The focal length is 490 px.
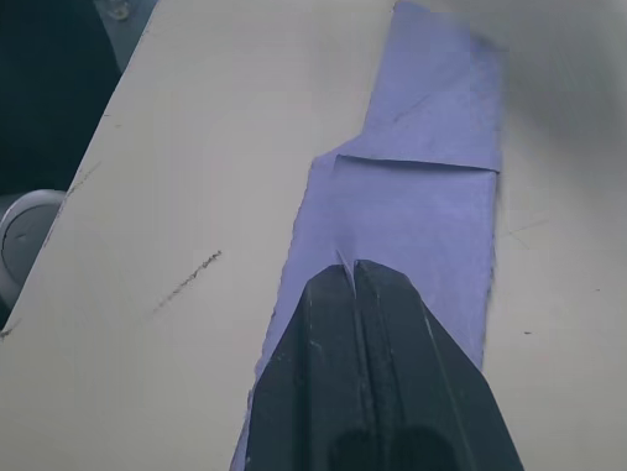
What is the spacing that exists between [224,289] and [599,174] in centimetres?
9.3

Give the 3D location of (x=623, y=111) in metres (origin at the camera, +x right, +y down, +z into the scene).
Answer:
(0.082, -0.033, 0.126)

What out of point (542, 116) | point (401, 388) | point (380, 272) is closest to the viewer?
point (401, 388)

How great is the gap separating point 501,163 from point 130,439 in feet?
0.332

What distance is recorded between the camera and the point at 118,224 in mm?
115

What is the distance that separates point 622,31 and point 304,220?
0.115 metres

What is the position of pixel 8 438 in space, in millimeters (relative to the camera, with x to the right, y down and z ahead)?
(-57, 38, 90)

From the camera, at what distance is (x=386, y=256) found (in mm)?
106

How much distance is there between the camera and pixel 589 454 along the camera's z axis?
8.4 cm

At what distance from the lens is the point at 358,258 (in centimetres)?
10.6

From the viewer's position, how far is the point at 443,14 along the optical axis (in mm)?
151

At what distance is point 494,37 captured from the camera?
0.144m

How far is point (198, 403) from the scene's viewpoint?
0.092 m

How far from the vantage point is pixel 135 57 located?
0.144 meters

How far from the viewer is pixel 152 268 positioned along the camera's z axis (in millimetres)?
109

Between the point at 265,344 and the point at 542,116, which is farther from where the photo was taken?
the point at 542,116

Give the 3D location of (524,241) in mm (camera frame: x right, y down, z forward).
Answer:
(48, 1, 110)

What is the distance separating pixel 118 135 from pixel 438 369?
103mm

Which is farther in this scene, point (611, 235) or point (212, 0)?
point (212, 0)

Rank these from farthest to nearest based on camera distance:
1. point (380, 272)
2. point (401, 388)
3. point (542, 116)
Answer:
point (542, 116) → point (380, 272) → point (401, 388)

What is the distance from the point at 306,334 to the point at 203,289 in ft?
0.135

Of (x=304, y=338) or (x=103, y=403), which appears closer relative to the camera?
(x=304, y=338)

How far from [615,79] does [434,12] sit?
0.056 m
